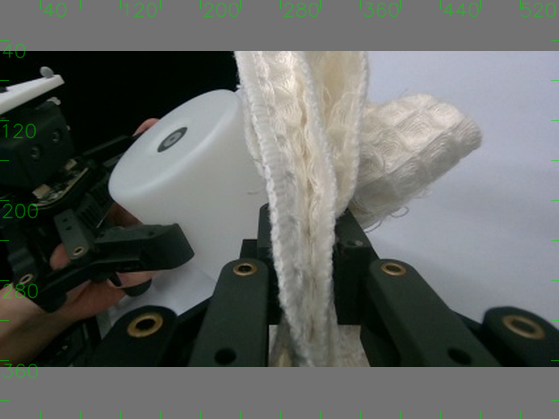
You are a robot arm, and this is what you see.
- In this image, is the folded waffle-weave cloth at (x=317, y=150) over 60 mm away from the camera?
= yes
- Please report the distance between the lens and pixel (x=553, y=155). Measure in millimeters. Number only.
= 172
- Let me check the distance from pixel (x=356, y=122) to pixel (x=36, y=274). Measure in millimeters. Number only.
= 167
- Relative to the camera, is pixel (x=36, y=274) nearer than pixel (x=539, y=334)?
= no
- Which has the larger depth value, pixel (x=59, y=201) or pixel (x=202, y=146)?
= pixel (x=59, y=201)
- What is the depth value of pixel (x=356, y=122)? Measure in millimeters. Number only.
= 85
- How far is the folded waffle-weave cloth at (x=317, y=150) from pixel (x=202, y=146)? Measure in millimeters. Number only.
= 54
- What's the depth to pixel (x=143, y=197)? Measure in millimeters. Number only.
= 135
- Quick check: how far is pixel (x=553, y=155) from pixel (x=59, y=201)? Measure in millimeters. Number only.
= 293
